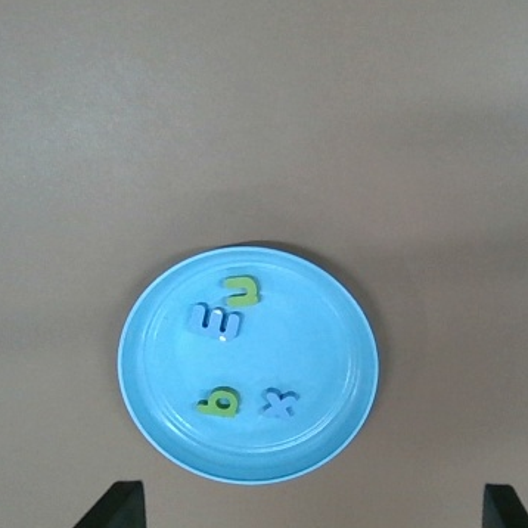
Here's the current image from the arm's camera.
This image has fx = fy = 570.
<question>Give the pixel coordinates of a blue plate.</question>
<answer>x=316, y=428</answer>
